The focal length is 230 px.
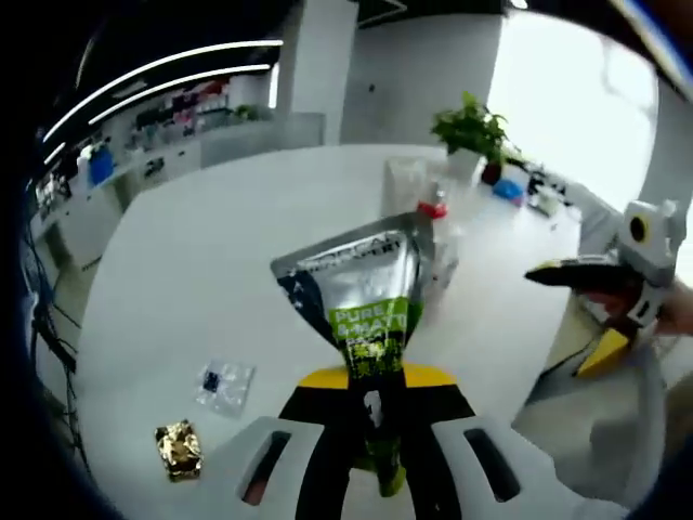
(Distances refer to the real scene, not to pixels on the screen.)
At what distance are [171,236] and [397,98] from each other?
9.340ft

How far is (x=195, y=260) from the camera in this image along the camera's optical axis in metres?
0.318

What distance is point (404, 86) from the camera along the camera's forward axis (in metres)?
2.103

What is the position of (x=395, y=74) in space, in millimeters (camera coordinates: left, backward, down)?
(-332, -2079, -2361)

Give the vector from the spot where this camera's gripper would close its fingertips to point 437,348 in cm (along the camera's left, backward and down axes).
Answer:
(-8.7, -13.4, 4.8)

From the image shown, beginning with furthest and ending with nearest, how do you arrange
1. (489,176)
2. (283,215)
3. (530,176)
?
(489,176) > (530,176) > (283,215)

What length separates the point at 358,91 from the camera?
2.531 m

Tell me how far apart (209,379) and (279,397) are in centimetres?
8.6

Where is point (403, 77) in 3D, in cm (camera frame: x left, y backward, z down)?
(-41.5, -204.5, -226.5)

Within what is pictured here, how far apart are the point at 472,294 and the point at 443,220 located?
5.81 inches

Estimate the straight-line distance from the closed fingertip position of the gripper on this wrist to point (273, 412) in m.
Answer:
0.139

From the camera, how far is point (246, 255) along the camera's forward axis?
34.7 centimetres

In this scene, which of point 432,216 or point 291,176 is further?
point 291,176

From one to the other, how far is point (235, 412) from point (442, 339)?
0.253 meters

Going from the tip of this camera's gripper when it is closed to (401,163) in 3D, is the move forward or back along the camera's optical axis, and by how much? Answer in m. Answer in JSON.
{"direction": "forward", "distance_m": 0.064}

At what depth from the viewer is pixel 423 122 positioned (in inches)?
86.92

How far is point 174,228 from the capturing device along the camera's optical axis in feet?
1.267

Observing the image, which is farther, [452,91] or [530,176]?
[452,91]

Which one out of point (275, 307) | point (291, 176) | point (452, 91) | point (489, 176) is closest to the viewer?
point (275, 307)

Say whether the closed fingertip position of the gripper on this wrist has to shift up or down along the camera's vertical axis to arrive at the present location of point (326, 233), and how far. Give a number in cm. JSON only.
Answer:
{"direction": "up", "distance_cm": 11.1}

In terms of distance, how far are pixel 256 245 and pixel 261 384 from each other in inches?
9.77

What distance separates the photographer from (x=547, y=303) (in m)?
0.334

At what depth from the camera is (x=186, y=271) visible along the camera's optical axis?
29.7 centimetres

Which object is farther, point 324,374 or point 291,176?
point 291,176

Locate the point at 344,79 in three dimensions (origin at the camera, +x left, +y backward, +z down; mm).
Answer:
(282, -2046, -2208)

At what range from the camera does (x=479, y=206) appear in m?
0.638

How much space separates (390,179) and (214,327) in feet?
0.875
